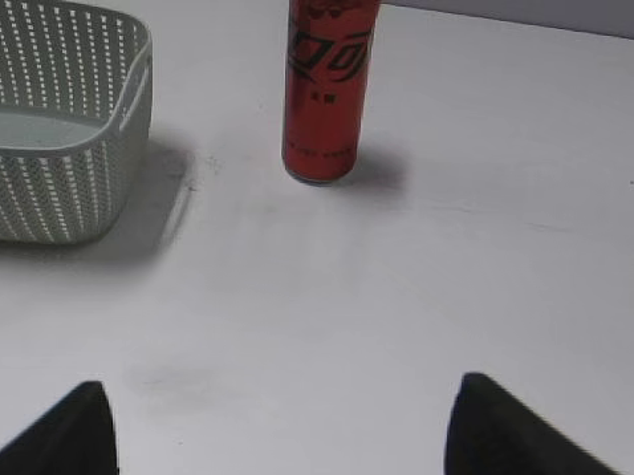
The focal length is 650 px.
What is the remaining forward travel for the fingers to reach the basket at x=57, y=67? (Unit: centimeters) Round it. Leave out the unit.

40

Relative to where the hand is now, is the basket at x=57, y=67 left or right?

left

